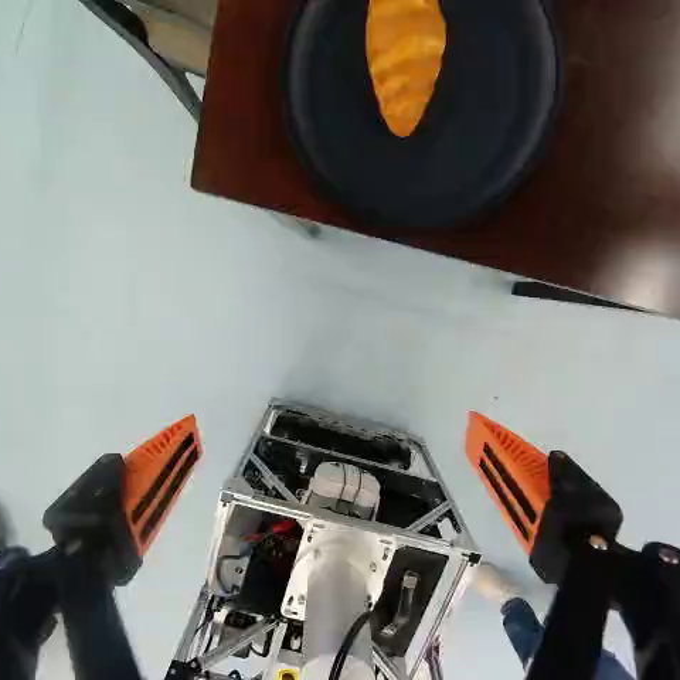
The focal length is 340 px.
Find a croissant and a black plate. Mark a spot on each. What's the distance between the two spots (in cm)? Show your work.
Croissant: at (404, 64), depth: about 27.6 cm
Black plate: at (461, 186), depth: about 33.4 cm
Difference across the image: about 10.0 cm
Depth difference = 33.4 - 27.6 = 5.8 cm
Total distance = sqrt(difference across the image^2 + depth difference^2) = sqrt(10.0^2 + 5.8^2) = 11.6 cm
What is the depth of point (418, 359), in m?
1.096
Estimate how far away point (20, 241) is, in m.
1.067
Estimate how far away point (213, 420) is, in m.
1.177
